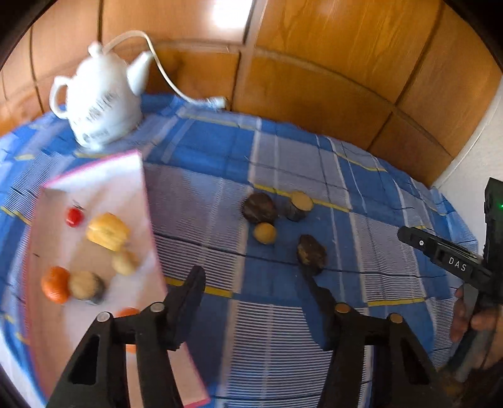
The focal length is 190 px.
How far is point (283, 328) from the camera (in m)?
0.172
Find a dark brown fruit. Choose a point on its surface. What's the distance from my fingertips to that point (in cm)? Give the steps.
Where the fingertips would meet: pixel (249, 269), depth: about 13.1 cm
Dark brown fruit: pixel (257, 208), depth: about 22.4 cm
Forward = object depth - fingertip depth = 22.4 - 13.1 = 9.3 cm
Right of the fingertips: about 0.9 cm
Down from the fingertips: about -4.6 cm
Straight-line distance = sqrt(forward^2 + right^2 + down^2) = sqrt(9.3^2 + 0.9^2 + (-4.6)^2) = 10.4 cm
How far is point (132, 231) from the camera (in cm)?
18.8
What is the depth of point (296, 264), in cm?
21.8
